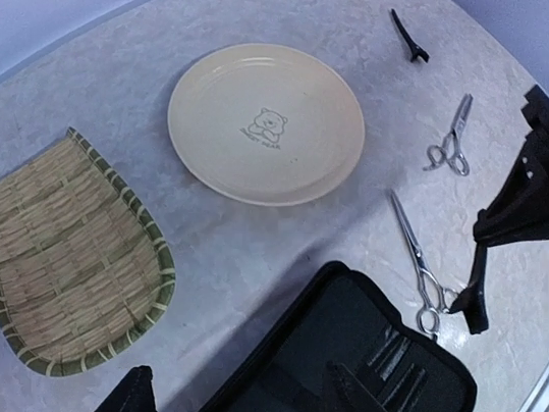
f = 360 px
The answer for where the cream plate near x=267, y=121 is vertically in the image relative to the woven bamboo tray near x=76, y=262 is up.
Left/right direction to push the woven bamboo tray near x=76, y=262 to the thin black clip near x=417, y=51: right.
the on-screen vertical direction for getting the thin black clip to the woven bamboo tray near x=76, y=262 is down
If the thin black clip were picked up and set down at the cream plate near x=267, y=121, it would have traveled across the image to the left.
